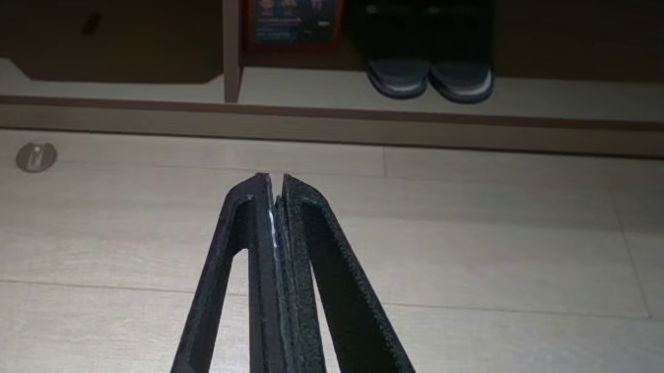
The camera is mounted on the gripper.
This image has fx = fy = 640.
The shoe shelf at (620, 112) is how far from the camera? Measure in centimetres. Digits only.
94.7
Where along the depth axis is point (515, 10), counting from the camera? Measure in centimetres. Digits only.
105.7
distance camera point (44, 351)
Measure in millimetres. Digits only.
706
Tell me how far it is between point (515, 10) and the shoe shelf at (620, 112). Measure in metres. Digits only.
0.230
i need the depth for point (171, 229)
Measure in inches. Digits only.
32.8
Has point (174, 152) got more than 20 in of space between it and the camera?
Yes.
